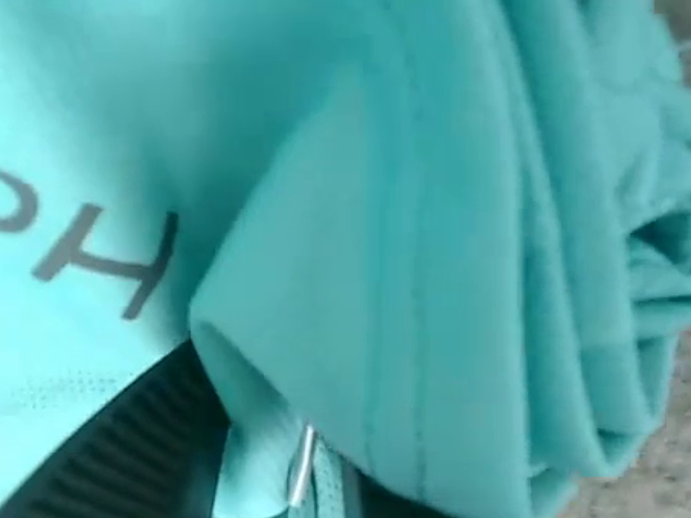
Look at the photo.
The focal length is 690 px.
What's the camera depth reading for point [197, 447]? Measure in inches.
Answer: 4.0 inches
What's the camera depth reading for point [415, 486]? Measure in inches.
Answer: 3.6 inches
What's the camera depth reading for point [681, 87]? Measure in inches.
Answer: 3.6 inches
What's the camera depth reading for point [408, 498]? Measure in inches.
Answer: 3.6 inches
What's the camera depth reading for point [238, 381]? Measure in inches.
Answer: 4.4 inches
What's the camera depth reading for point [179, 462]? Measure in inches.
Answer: 3.8 inches
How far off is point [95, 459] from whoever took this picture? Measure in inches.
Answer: 3.6 inches
